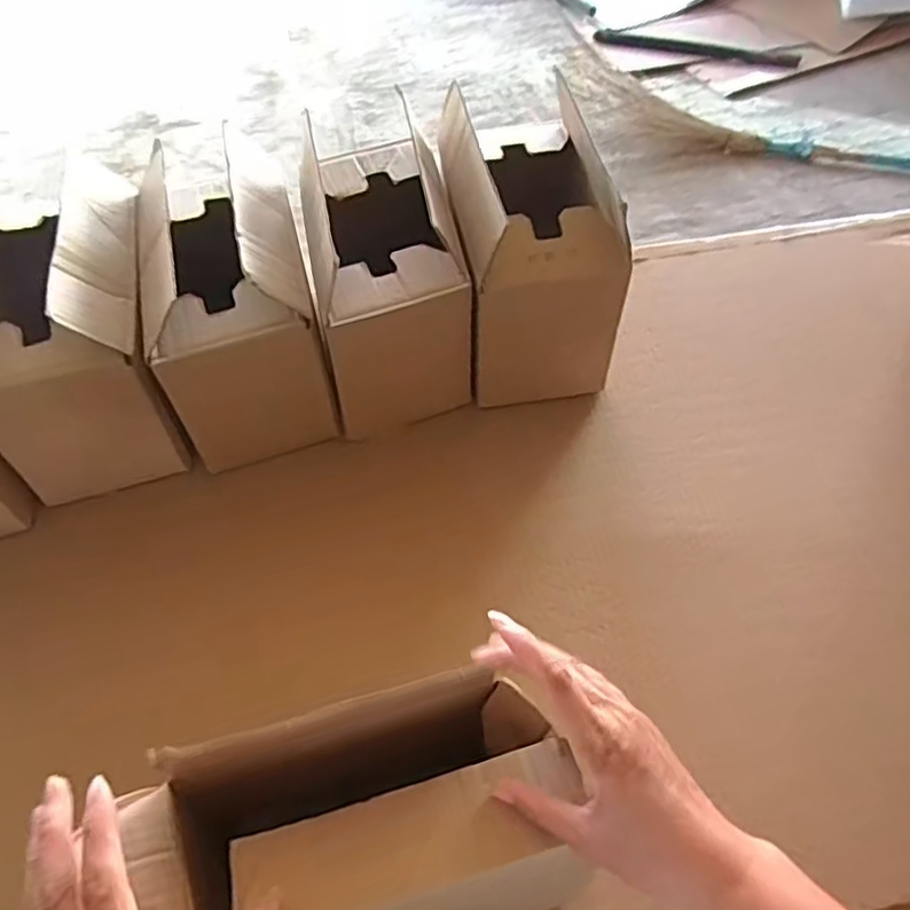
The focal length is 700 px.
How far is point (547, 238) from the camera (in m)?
0.61
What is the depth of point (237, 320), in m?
0.58
